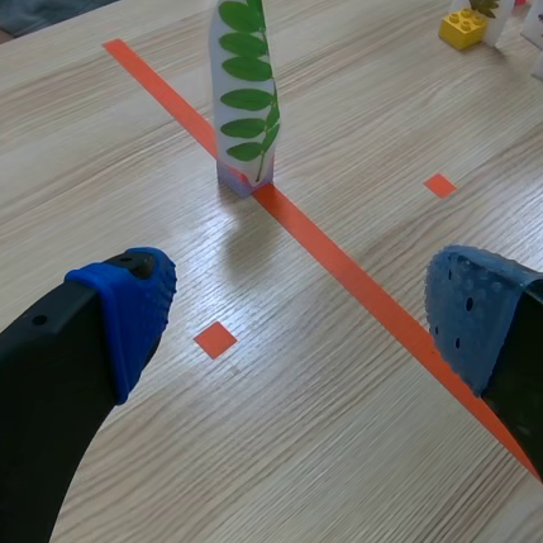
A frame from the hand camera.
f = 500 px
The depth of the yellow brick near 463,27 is 19.2 in.
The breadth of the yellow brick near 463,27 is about 1.8 in.
